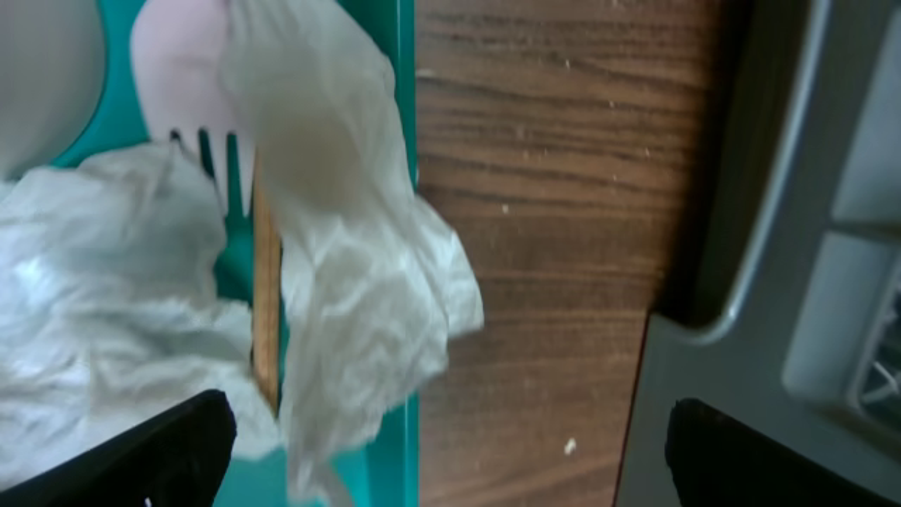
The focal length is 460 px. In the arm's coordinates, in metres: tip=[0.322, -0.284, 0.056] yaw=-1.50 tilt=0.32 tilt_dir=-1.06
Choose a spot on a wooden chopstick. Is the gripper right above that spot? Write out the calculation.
Wooden chopstick: pixel (263, 297)
Spot straight below the gripper: (425, 365)
Offset right in the picture ≈ -0.039 m
Offset up in the picture ≈ 0.009 m
Picture right, in the arm's axes = (cos(yaw), sin(yaw)) = (cos(-1.50), sin(-1.50)) = (0.071, -0.997)
Picture up, in the arm's axes = (-sin(yaw), cos(yaw)) = (0.997, 0.071)
Move = offset right × picture right + offset up × picture up = -0.039 × (0.071, -0.997) + 0.009 × (0.997, 0.071) = (0.006, 0.040) m
Target = tip + move = (0.322, -0.284) + (0.006, 0.040) = (0.328, -0.244) m
Length of the move = √(0.006² + 0.040²) = 0.040 m
Lined up (within 0.02 m)? 0.040 ≥ 0.02, so no
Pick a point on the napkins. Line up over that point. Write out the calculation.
Napkins: pixel (354, 240)
Spot straight below the gripper: (425, 365)
Offset right in the picture ≈ -0.015 m
Offset up in the picture ≈ 0.031 m
Picture right, in the arm's axes = (cos(yaw), sin(yaw)) = (cos(-1.50), sin(-1.50)) = (0.071, -0.997)
Picture up, in the arm's axes = (-sin(yaw), cos(yaw)) = (0.997, 0.071)
Move = offset right × picture right + offset up × picture up = -0.015 × (0.071, -0.997) + 0.031 × (0.997, 0.071) = (0.030, 0.017) m
Target = tip + move = (0.322, -0.284) + (0.030, 0.017) = (0.352, -0.267) m
Length of the move = √(0.030² + 0.017²) = 0.034 m
Lined up before moving (within 0.02 m)? 0.034 ≥ 0.02, so no
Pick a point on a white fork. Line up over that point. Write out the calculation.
White fork: pixel (180, 71)
Spot straight below the gripper: (425, 365)
Offset right in the picture ≈ -0.050 m
Offset up in the picture ≈ 0.069 m
Picture right, in the arm's axes = (cos(yaw), sin(yaw)) = (cos(-1.50), sin(-1.50)) = (0.071, -0.997)
Picture up, in the arm's axes = (-sin(yaw), cos(yaw)) = (0.997, 0.071)
Move = offset right × picture right + offset up × picture up = -0.050 × (0.071, -0.997) + 0.069 × (0.997, 0.071) = (0.065, 0.055) m
Target = tip + move = (0.322, -0.284) + (0.065, 0.055) = (0.387, -0.229) m
Length of the move = √(0.065² + 0.055²) = 0.085 m
Lined up before moving (within 0.02 m)? 0.085 ≥ 0.02, so no
